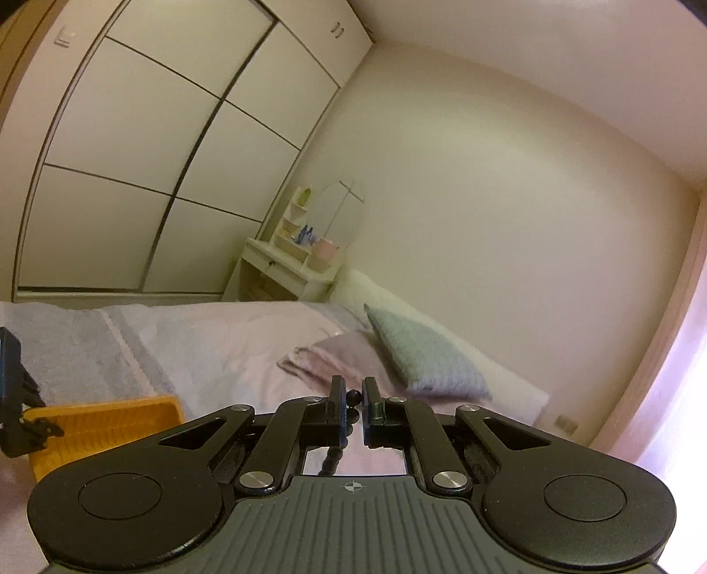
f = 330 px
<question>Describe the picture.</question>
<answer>A black gripper is held over a bed in a bedroom with a large white wardrobe, a dressing table and pale walls.</answer>
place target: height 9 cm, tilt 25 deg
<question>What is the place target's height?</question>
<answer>The place target's height is 9 cm.</answer>
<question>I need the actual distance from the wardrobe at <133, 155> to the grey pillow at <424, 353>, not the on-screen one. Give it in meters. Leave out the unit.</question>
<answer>1.64</answer>
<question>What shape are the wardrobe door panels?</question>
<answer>The wardrobe door panels are rectangular.</answer>
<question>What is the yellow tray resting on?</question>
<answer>The yellow tray is on the bed.</answer>
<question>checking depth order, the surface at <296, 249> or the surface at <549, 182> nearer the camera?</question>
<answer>surface at <549, 182></answer>
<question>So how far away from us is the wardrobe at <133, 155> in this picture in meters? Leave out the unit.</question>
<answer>1.28</answer>
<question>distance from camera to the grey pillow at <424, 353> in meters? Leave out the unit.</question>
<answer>1.01</answer>
